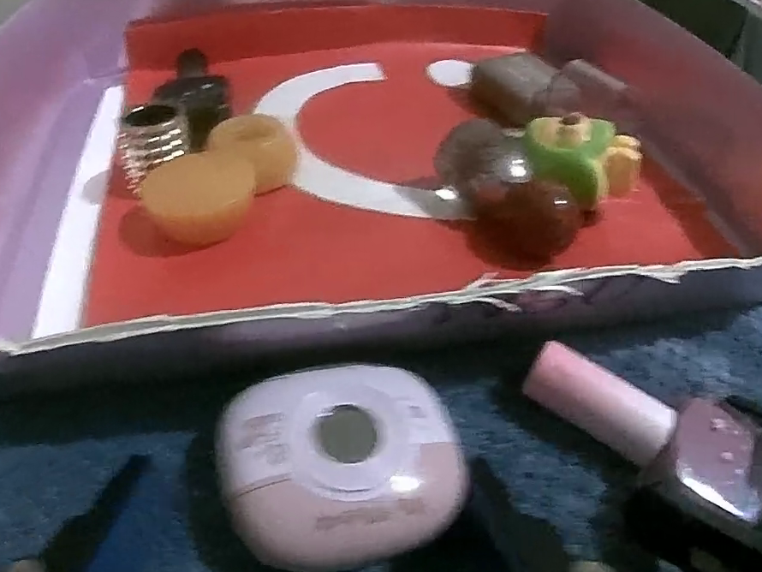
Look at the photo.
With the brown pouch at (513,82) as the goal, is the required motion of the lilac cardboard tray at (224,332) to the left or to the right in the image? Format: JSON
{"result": "right"}

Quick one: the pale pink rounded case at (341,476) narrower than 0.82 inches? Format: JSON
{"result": false}

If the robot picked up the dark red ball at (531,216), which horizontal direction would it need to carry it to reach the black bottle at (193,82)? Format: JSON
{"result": "left"}

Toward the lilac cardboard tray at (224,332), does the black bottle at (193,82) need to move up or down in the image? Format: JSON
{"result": "down"}

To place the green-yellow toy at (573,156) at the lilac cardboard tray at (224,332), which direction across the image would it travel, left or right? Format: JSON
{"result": "left"}

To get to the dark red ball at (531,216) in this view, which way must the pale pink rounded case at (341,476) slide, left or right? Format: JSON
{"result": "right"}

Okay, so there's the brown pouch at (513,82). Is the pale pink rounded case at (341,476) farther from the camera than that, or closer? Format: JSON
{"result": "closer"}

